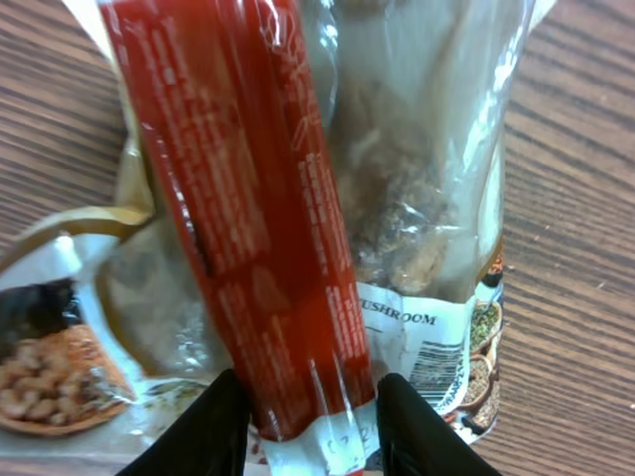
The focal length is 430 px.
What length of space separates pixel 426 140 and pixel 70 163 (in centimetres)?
9.5

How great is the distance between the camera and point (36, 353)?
95 mm

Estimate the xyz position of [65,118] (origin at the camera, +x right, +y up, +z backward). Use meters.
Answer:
(-0.068, 0.032, -0.114)

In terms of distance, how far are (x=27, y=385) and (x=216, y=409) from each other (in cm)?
5.0

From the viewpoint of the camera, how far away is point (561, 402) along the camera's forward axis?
13.8cm

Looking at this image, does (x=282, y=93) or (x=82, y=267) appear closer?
(x=282, y=93)

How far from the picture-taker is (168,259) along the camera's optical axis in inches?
3.69

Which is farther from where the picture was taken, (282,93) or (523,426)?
(523,426)

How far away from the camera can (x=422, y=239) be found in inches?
3.54

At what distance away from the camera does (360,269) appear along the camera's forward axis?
9.1 centimetres

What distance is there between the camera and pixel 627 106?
0.375ft

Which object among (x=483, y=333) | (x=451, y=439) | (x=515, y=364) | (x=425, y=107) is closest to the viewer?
(x=451, y=439)

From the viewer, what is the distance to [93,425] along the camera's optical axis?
0.339ft

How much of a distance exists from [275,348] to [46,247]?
5.6 cm

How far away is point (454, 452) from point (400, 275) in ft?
0.127

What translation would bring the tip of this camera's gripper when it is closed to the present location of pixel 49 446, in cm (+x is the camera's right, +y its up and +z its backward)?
(-6.0, -1.3, -0.1)

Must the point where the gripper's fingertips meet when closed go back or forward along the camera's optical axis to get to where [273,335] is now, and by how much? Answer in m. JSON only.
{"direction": "back", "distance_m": 0.017}

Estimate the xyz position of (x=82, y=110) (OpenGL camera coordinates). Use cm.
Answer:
(-6.3, 3.4, -11.4)

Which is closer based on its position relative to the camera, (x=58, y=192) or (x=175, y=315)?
(x=175, y=315)

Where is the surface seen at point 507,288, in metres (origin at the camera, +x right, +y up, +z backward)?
(0.057, -0.015, -0.128)

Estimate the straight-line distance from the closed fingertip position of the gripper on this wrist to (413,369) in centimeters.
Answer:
2.3

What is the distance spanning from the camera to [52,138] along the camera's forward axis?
0.380 feet

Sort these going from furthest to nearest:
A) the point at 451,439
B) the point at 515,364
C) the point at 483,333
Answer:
1. the point at 515,364
2. the point at 483,333
3. the point at 451,439

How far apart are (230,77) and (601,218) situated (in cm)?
11.2

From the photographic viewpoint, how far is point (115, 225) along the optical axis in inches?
3.78

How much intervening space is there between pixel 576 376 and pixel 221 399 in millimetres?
117

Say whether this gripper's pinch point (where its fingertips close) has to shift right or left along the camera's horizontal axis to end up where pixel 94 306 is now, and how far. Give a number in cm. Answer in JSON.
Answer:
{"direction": "left", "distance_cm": 5.0}
